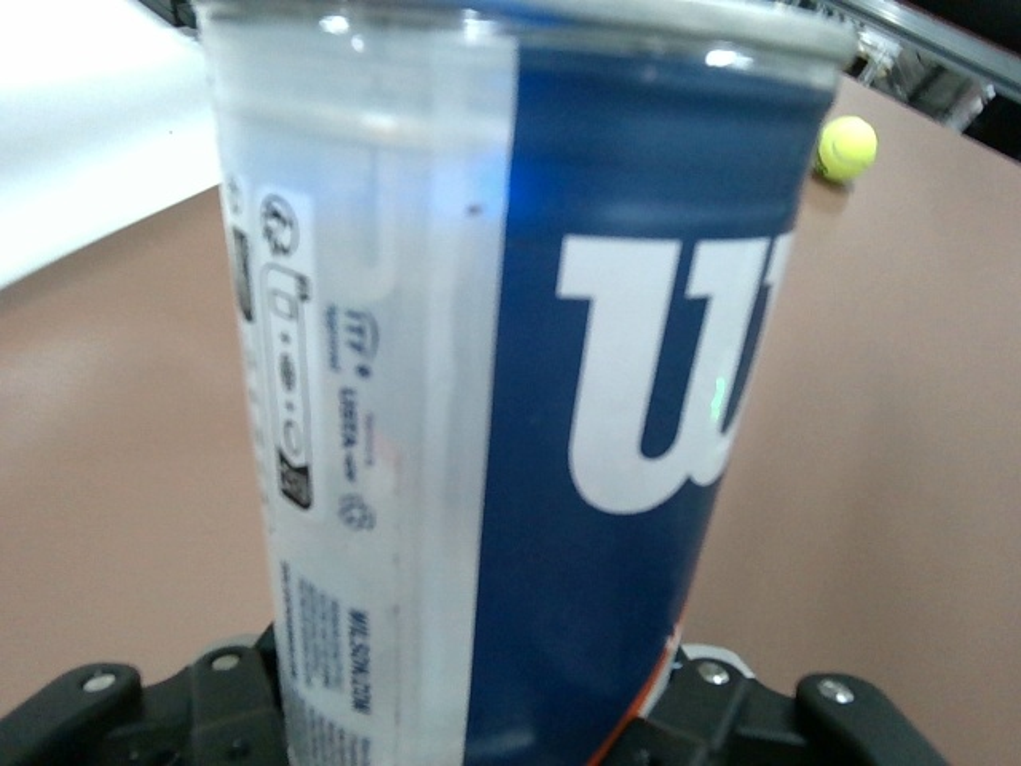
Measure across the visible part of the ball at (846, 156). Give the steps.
Actual size ≈ 7.2 cm
Edge pixels: (846, 117), (846, 181)
Size in pixels = 181 − 117 = 64 px
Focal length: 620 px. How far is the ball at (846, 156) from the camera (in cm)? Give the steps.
Distance from the camera = focal length × actual size ÷ size in pixels = 620 × 7.2 ÷ 64 = 69.8 cm
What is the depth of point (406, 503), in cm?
6.8
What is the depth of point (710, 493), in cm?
8.2
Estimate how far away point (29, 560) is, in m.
0.294
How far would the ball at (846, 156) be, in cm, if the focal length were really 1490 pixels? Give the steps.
Distance from the camera = focal length × actual size ÷ size in pixels = 1490 × 7.2 ÷ 64 = 167.6 cm
